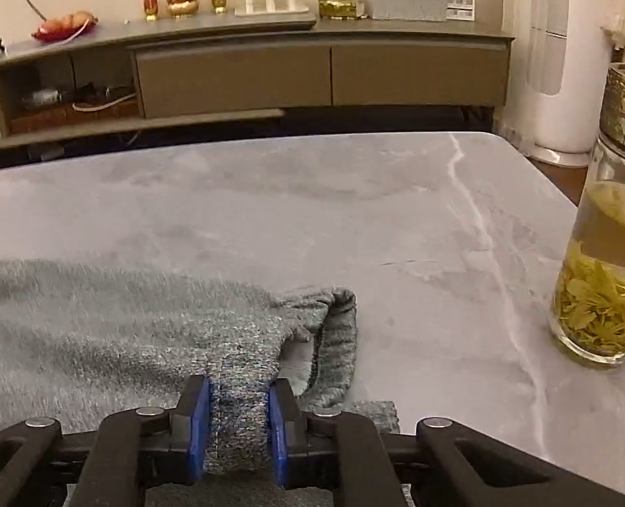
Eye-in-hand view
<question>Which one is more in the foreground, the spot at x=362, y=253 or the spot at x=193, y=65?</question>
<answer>The spot at x=362, y=253.</answer>
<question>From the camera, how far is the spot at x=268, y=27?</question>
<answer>~1.48 meters.</answer>
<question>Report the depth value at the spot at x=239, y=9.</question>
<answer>~1.66 meters.</answer>
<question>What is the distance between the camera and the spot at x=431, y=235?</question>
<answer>~0.36 meters.</answer>
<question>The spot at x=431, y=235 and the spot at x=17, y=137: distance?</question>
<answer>~1.53 meters.</answer>
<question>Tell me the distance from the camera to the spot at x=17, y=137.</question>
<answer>~1.42 meters.</answer>
